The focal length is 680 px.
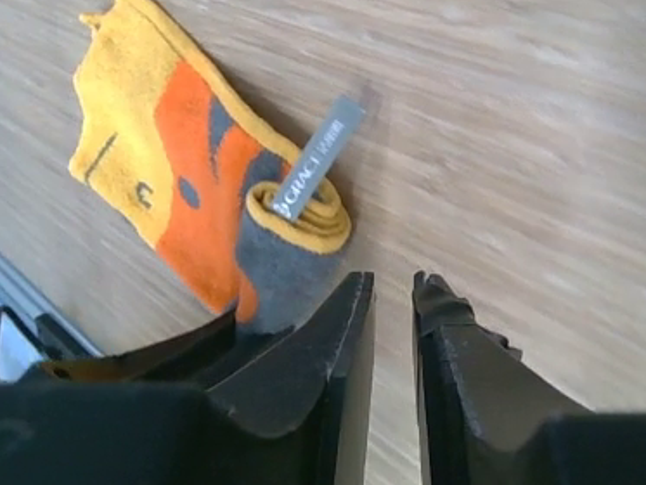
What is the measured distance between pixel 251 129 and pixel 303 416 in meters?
0.25

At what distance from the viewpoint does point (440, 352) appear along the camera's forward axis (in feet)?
0.31

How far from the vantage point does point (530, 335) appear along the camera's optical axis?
0.807 ft

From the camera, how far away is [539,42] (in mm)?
201

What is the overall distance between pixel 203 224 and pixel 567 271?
0.21 m

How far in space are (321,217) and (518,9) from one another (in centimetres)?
12.5

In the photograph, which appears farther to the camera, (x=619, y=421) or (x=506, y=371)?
(x=506, y=371)

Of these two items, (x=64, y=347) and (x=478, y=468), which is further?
(x=64, y=347)

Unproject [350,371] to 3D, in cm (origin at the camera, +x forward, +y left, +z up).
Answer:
(9.4, -0.4, -1.8)

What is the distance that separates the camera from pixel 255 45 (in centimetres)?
30.7

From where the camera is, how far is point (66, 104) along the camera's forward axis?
48.2 cm

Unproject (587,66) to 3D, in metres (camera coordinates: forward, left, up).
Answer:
(0.192, -0.079, 0.053)

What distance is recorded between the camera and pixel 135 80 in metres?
0.37

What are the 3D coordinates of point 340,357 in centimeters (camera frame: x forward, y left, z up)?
(9.5, -0.3, -1.6)

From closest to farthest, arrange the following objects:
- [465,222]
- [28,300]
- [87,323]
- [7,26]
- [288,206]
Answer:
[465,222] < [288,206] < [7,26] < [87,323] < [28,300]

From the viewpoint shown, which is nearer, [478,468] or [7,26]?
[478,468]

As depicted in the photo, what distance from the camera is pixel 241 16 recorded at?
307 mm

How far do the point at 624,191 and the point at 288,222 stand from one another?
147 millimetres

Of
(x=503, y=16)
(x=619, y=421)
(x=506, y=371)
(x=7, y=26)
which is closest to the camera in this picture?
(x=619, y=421)

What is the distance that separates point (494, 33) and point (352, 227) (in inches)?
4.51

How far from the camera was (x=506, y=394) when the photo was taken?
79 millimetres

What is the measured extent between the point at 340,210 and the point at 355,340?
193mm

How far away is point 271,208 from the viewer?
0.30 meters
